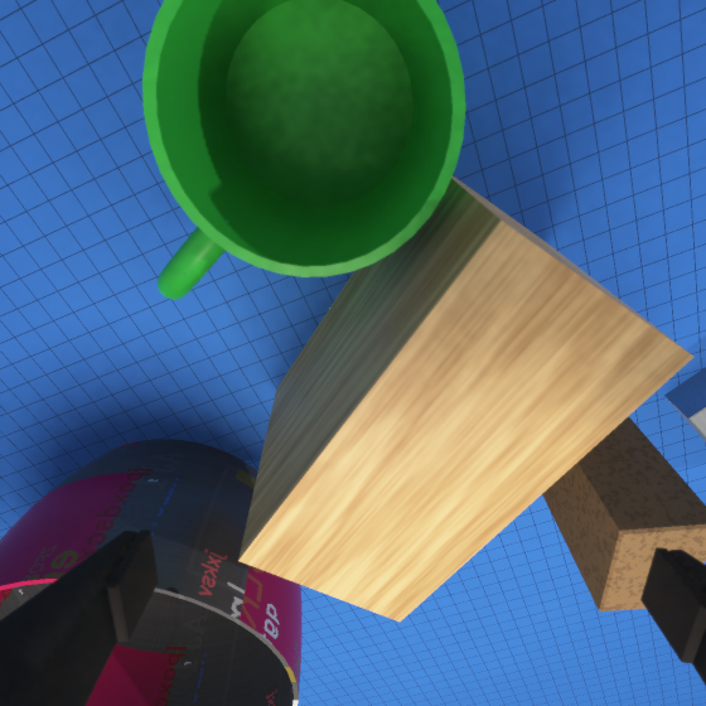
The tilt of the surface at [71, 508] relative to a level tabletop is 86°.
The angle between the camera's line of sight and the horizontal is 61°.
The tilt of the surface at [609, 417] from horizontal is 0°.
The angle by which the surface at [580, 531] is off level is 90°.
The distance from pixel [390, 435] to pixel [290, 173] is 11 cm.
